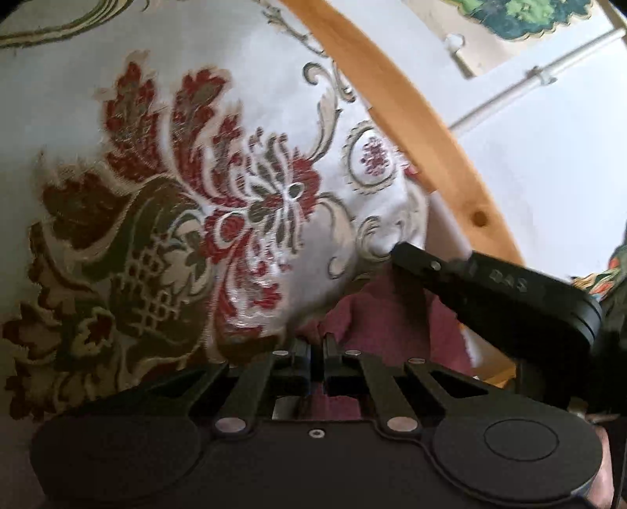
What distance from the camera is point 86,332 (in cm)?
7.8

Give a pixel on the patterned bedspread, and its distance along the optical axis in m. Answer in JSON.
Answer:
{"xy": [157, 176], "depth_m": 0.094}

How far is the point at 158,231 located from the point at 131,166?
28 mm

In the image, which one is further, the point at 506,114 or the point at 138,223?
the point at 506,114

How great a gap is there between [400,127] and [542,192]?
0.785 feet

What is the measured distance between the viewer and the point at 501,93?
0.27 m

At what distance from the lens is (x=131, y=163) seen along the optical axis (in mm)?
82

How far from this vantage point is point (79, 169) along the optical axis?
0.07 m

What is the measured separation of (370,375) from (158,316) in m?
0.08

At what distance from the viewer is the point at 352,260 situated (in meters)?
0.24

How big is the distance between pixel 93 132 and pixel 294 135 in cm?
12.0

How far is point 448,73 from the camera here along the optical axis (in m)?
0.28

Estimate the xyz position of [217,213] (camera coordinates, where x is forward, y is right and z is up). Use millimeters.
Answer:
(127, -44, 25)

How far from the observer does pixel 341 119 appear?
20.0 cm

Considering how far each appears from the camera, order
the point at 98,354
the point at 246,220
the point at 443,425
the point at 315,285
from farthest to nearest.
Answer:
the point at 315,285
the point at 246,220
the point at 98,354
the point at 443,425

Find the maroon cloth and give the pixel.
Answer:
[388, 317]

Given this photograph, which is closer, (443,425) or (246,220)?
(443,425)

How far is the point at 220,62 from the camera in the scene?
10.8 cm

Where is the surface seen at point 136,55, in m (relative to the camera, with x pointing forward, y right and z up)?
(0.071, -0.066, 0.080)
